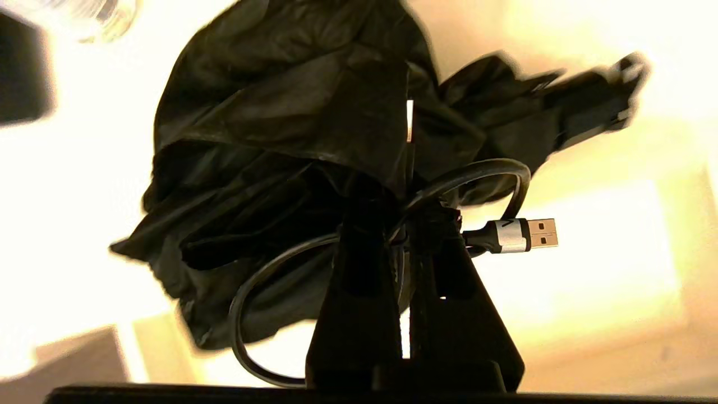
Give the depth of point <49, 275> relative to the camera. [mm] 258 mm.
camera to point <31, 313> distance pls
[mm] I'd estimate 258 mm.
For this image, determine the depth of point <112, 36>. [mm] About 252 mm.
